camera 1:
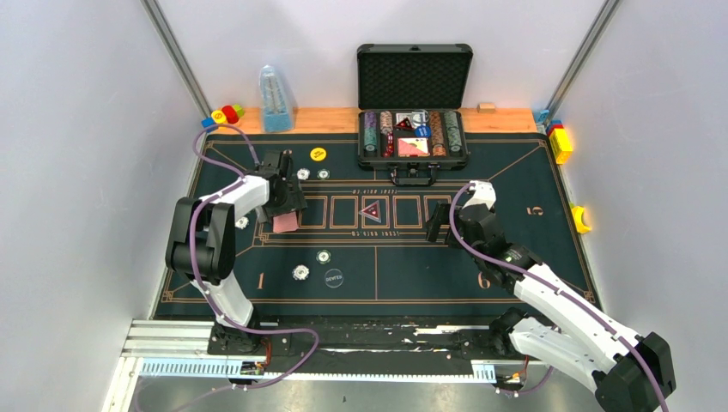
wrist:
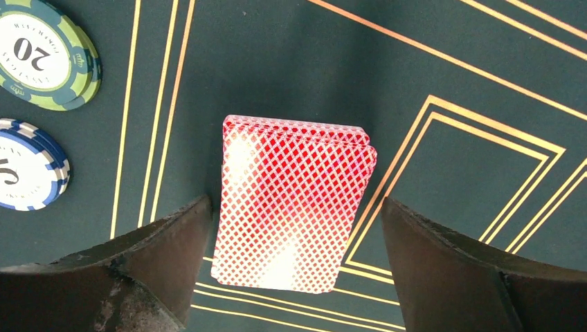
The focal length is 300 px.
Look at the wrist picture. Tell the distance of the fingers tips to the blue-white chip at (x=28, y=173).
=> Something like 12.0 centimetres.
